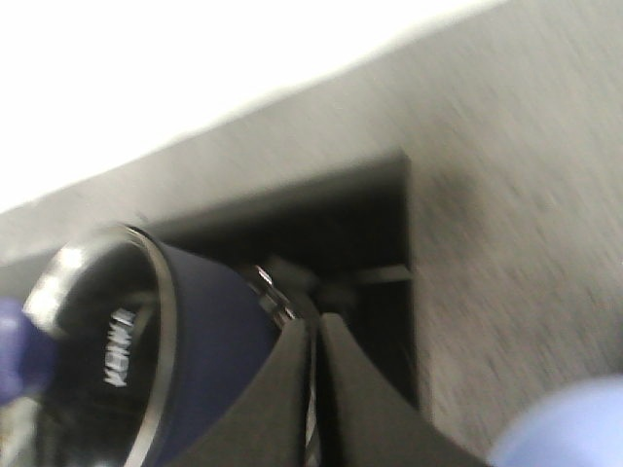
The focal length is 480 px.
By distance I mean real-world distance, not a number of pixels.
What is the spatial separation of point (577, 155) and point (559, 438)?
173 mm

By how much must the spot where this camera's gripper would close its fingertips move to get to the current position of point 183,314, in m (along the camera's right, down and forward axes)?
(-0.070, 0.016, 0.135)

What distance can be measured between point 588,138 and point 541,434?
0.609 feet

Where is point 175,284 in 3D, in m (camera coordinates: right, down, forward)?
(-0.076, 0.033, 0.260)

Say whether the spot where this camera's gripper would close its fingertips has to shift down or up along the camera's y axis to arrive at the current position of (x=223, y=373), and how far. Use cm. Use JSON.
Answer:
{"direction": "down", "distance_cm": 5.1}

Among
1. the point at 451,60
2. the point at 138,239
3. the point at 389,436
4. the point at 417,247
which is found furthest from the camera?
the point at 451,60

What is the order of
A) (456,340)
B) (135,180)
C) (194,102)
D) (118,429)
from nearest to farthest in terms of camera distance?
(118,429), (456,340), (194,102), (135,180)

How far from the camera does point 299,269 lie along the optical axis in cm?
35.7

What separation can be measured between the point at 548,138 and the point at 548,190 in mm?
38

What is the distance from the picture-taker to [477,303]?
309 millimetres

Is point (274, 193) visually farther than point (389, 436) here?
Yes

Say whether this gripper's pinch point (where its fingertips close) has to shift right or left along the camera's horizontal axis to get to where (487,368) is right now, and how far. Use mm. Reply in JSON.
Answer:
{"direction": "right", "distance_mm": 104}

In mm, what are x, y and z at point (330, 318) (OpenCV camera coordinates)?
(4, 22, 111)

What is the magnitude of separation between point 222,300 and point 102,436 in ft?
0.304

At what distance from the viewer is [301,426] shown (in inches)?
2.82

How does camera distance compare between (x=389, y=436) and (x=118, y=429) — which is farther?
(x=118, y=429)

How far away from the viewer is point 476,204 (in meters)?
0.333

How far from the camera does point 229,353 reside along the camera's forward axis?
10.70 inches

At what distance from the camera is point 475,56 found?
0.377m

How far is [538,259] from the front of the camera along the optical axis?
295 millimetres

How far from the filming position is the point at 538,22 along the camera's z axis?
13.97 inches

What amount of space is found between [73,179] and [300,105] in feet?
1.158

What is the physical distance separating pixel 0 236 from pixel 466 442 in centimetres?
79.9

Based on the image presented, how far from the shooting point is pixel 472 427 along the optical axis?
0.939 ft

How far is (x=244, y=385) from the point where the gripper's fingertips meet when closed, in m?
0.178

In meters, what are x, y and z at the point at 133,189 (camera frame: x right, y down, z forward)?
(-0.228, -0.043, 0.601)

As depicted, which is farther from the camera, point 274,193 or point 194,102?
point 194,102
